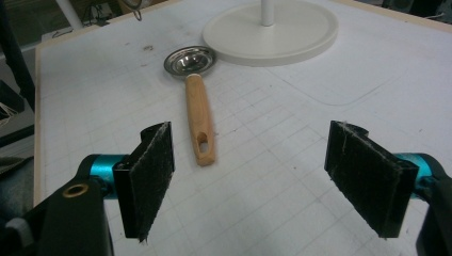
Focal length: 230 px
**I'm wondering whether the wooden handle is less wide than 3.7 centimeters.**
yes

